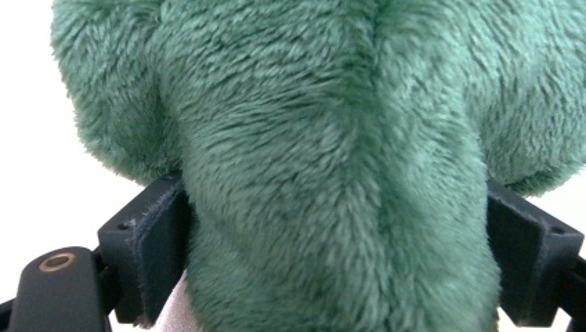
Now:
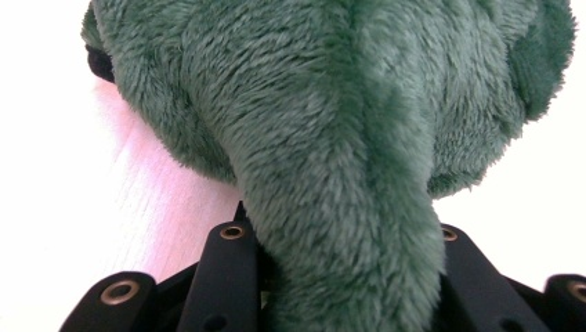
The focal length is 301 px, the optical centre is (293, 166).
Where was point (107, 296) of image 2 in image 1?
on the gripper
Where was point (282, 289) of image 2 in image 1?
out of view
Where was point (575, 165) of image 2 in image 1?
out of view
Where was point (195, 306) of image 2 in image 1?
on the gripper
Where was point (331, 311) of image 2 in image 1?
out of view
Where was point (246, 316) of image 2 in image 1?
on the gripper
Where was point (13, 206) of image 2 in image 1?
out of view
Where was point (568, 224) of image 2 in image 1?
out of view
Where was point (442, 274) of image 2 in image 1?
on the gripper
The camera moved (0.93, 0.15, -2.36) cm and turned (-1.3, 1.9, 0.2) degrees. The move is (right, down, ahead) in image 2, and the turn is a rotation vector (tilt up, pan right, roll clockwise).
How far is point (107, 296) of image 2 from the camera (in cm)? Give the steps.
Same point in image 1: it moves with the camera, so can't triangulate
Depth: about 6.0 cm
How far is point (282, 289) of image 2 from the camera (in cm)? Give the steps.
Same point in image 1: out of view, so can't triangulate
Depth: about 7.0 cm
